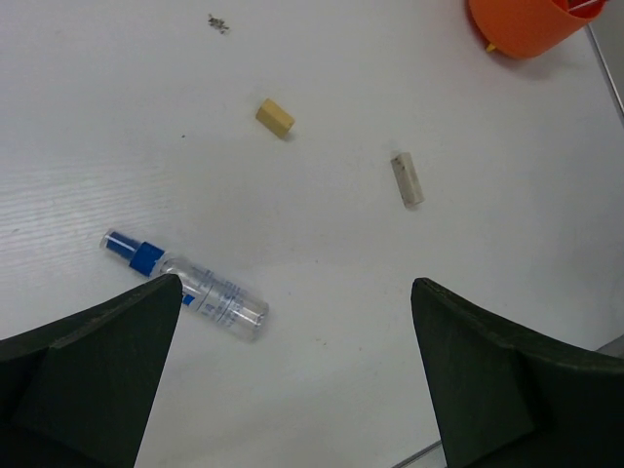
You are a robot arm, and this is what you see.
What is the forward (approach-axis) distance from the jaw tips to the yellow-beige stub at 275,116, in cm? 22.0 centimeters
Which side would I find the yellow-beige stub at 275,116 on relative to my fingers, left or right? Left
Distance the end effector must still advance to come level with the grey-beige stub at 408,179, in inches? 8.3 inches
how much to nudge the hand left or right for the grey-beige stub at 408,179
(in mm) Right 106 millimeters
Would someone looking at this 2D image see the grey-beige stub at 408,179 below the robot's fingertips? No
